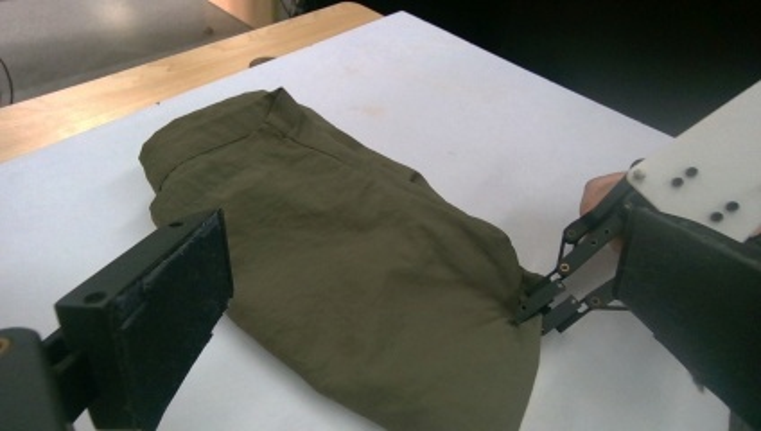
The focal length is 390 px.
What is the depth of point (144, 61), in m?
1.596
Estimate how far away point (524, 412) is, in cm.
23.1
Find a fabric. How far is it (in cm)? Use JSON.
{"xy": [381, 279], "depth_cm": 23.5}
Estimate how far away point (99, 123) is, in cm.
36.2
